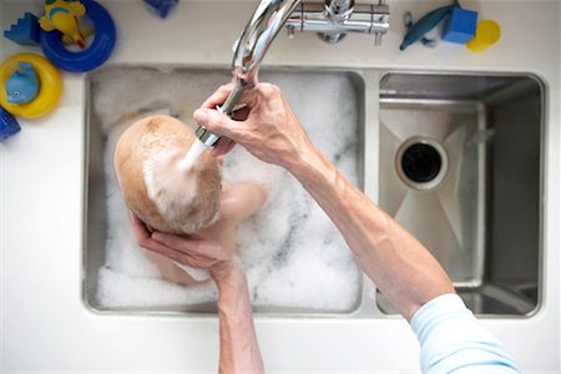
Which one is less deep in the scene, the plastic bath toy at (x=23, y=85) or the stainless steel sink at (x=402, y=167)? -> The plastic bath toy.
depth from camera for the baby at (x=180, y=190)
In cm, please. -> 94.2 centimeters.
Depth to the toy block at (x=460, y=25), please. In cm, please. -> 104.6 centimeters.
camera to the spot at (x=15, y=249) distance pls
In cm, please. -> 107.8 centimeters.
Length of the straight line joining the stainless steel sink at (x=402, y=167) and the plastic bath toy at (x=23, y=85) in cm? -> 69.1 centimeters.
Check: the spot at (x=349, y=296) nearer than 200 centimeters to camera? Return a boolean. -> True
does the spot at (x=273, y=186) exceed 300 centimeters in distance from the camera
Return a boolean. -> False
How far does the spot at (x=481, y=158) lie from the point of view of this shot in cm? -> 130.1 centimeters.
